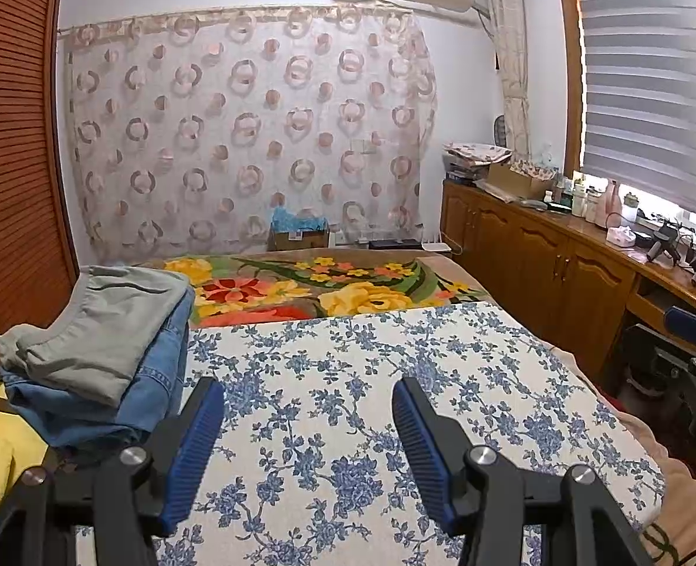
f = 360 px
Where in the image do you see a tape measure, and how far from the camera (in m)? The camera can't see the tape measure from here.
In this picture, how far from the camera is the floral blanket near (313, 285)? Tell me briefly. About 1.32 m from the camera.
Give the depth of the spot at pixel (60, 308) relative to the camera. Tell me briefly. Roughly 0.95 m from the viewpoint.
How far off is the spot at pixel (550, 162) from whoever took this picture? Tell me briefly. Approximately 1.86 m.
